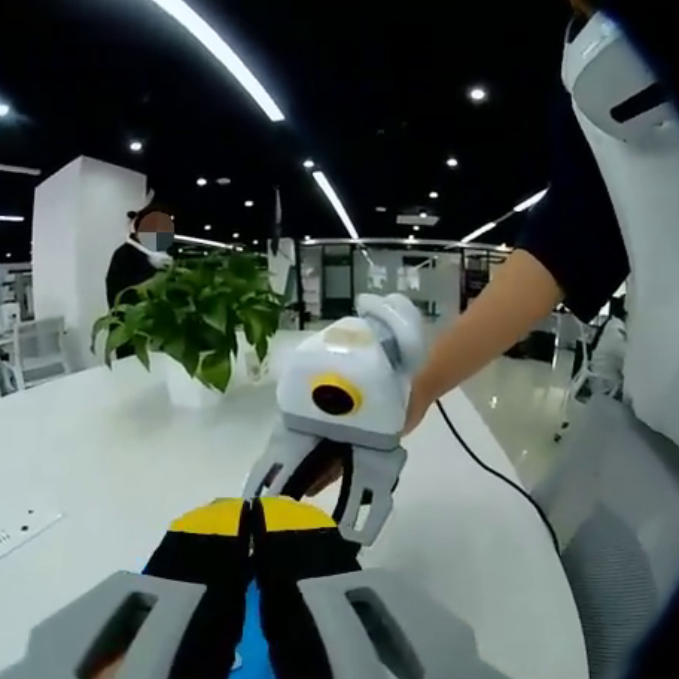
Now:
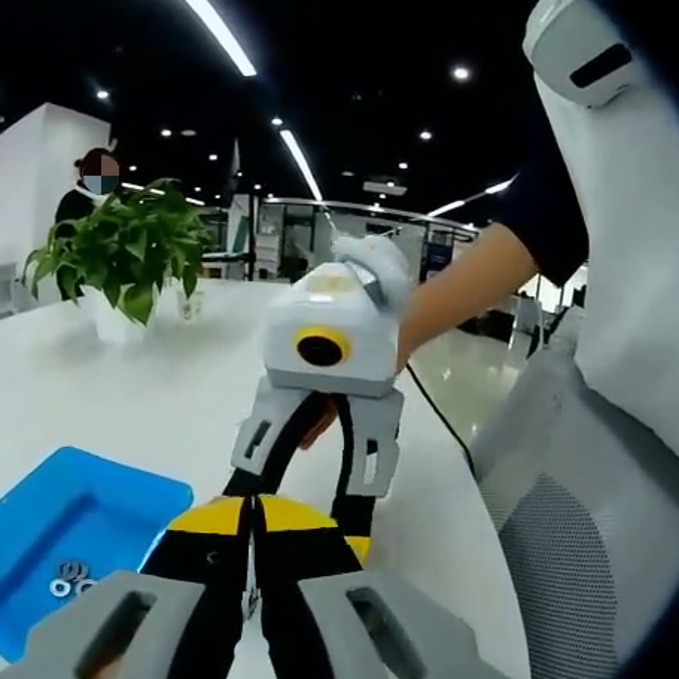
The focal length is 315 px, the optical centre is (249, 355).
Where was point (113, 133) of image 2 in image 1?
[150, 184]
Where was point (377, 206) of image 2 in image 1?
[412, 238]
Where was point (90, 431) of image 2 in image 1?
[189, 505]
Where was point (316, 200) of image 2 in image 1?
[352, 238]
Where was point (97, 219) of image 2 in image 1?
[166, 287]
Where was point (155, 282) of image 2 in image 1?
[232, 350]
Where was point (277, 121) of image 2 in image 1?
[309, 163]
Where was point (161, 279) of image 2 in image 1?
[236, 345]
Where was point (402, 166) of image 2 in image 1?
[433, 195]
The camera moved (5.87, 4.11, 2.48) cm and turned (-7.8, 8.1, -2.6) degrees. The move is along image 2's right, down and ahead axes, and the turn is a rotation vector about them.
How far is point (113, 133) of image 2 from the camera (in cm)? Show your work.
Match in image 1: (150, 184)
Lens distortion: too large to triangulate
Estimated depth ~ 303.3 cm
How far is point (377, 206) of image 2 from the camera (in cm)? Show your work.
Match in image 1: (412, 238)
Lens distortion: too large to triangulate
Estimated depth ~ 490.0 cm
